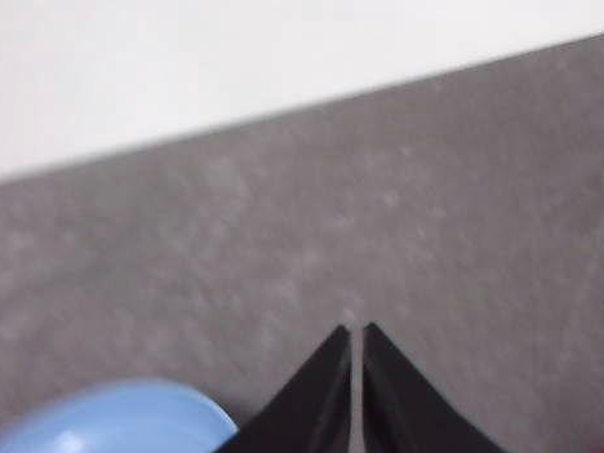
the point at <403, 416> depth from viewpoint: 8 centimeters
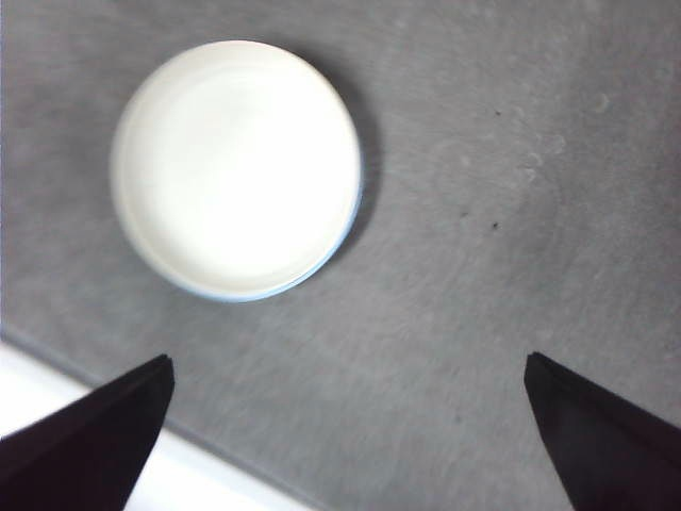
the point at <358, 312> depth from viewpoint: 38 centimeters
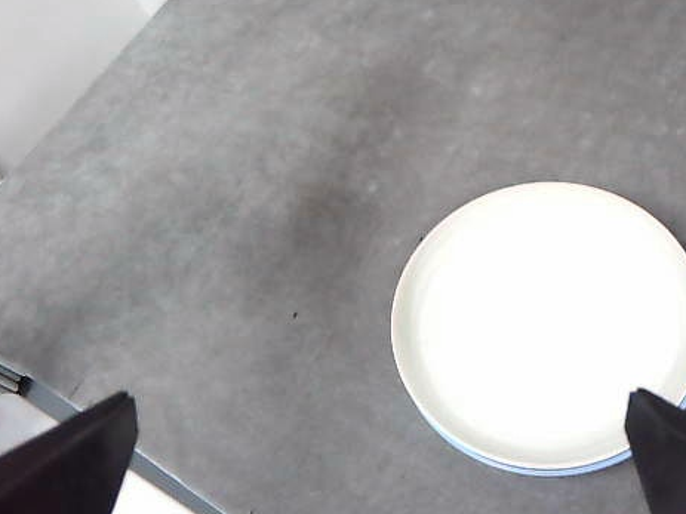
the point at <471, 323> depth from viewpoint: 48 centimeters
